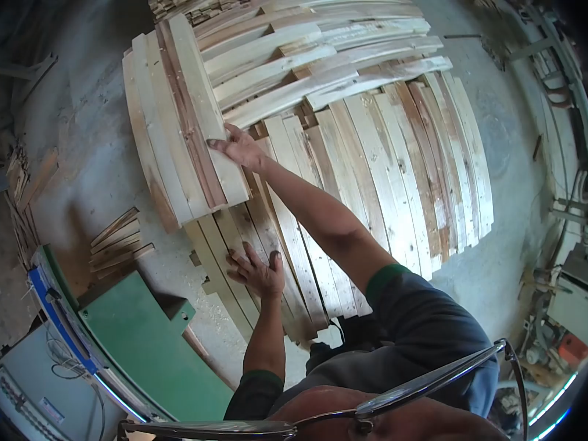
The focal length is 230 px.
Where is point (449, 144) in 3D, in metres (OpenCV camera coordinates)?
(0.515, -0.245, 0.581)

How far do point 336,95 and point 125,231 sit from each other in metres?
1.520

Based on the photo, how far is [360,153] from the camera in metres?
0.573

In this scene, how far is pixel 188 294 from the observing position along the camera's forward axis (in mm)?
1334

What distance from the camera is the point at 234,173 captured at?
1.605 ft

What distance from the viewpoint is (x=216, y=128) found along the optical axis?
465mm

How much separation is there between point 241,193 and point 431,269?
655mm

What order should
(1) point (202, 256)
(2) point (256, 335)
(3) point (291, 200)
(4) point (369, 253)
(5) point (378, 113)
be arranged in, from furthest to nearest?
(1) point (202, 256) > (5) point (378, 113) > (2) point (256, 335) > (3) point (291, 200) > (4) point (369, 253)

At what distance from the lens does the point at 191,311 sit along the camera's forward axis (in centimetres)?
129.2

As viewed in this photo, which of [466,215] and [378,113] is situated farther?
[466,215]

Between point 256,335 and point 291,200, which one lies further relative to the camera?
point 256,335

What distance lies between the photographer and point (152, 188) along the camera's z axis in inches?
19.13

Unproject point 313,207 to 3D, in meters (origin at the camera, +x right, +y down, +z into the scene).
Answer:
(0.034, -0.023, 0.389)

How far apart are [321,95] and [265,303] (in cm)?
58.3

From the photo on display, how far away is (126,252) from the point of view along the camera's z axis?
1263 mm

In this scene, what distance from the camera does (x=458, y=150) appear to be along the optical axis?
58.3 centimetres

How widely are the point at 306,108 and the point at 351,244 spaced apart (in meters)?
0.436

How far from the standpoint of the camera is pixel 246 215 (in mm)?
596

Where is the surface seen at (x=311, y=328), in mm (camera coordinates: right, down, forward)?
(61, 354, 678)

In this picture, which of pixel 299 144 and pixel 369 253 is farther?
pixel 299 144

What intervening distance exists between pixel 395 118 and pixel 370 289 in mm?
515

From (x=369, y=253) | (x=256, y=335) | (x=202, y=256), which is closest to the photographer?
(x=369, y=253)

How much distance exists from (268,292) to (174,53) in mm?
719
